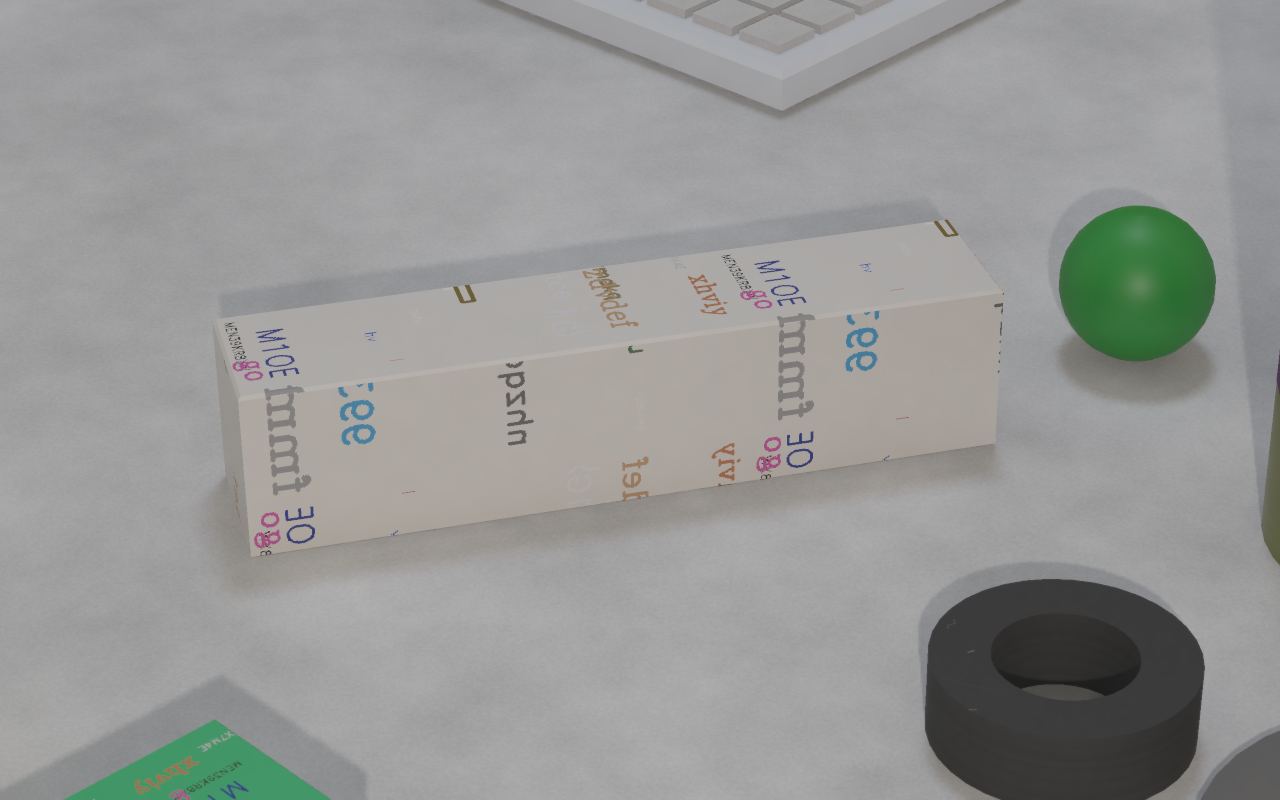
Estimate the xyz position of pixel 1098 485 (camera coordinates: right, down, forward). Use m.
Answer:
(0.111, 0.021, 0.783)

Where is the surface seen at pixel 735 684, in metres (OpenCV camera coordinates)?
(0.021, 0.063, 0.714)

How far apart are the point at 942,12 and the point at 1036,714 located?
378mm

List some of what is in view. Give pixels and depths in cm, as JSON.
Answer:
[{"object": "box", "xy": [605, 384], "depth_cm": 75.9}]

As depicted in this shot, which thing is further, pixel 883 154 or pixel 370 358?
pixel 883 154

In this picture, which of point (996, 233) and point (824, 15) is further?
point (824, 15)

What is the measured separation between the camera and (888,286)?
0.778 m

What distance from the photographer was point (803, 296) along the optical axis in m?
0.774

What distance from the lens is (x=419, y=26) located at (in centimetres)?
101.6

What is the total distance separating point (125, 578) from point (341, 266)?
0.156 metres

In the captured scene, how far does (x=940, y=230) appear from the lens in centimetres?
80.2

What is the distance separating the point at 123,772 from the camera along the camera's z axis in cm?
62.4

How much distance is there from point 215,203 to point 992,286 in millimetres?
247

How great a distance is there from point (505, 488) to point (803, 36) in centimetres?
25.3

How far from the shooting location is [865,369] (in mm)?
777

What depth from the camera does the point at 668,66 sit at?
0.984m

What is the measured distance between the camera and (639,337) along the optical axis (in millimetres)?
758

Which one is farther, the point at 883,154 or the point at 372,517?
the point at 883,154
